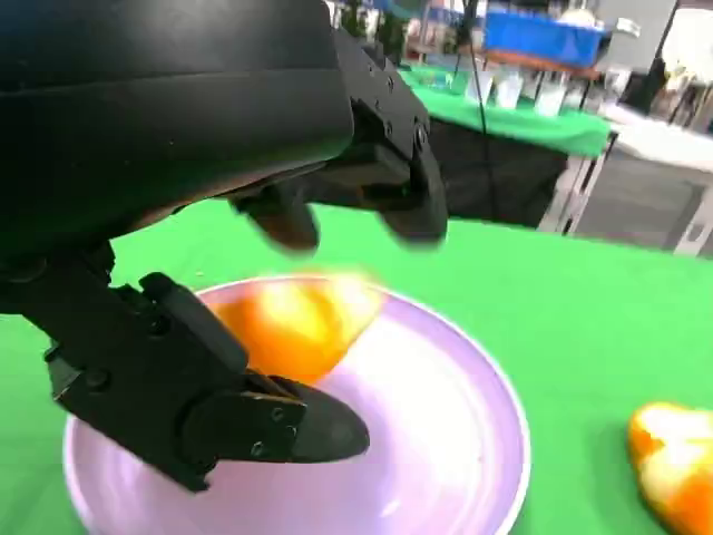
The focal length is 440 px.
Does the point at 494,133 or the point at 549,388 sit farther from the camera? Reply in plain English.
Answer:
The point at 494,133 lies farther out.
Does the point at 333,506 or the point at 420,79 sit farther from the camera? Reply in plain English.
Answer:
The point at 420,79 lies farther out.
Does the point at 392,237 or the point at 508,390 sit farther from the camera? Reply in plain English.
Answer:
The point at 392,237 lies farther out.
What depth does the camera see the point at 381,494 at? I need it in cm. Reply in plain English.
Answer:
18.7cm or so.
What is the Euclidean distance between the point at 494,133 and the point at 420,79? I need it in cm. Reply in plain English.
Answer:
~24.8cm
